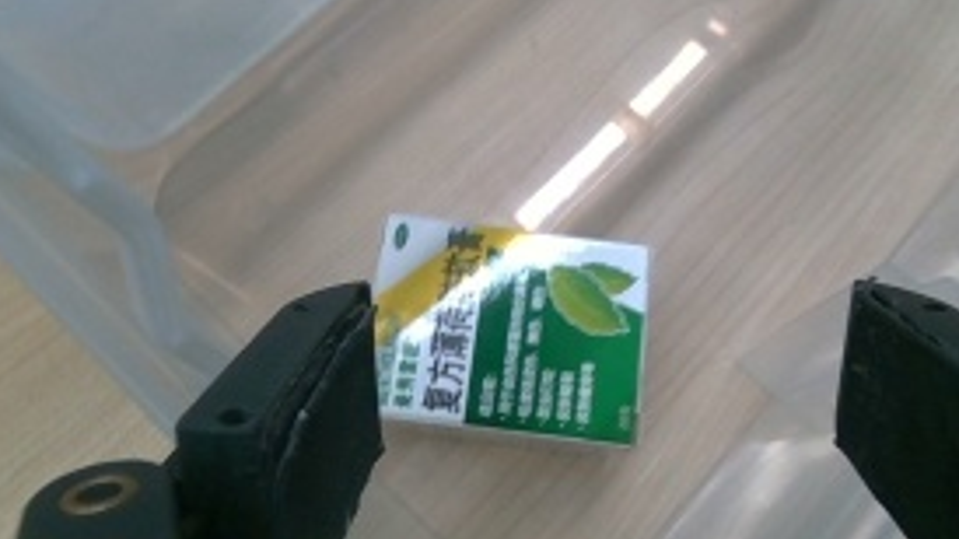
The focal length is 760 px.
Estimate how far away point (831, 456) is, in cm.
20.8
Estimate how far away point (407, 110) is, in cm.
23.0
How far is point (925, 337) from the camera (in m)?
0.082
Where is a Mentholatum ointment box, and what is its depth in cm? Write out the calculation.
Pixel: (509, 302)
Edge pixels: (498, 428), (520, 233)
Apparent size = √((520 − 498)² + (428 − 233)²) = 196 px
Actual size ≈ 4.3 cm
Depth = focal length × actual size ÷ apparent size = 760 × 4.3 ÷ 196 = 16.7 cm
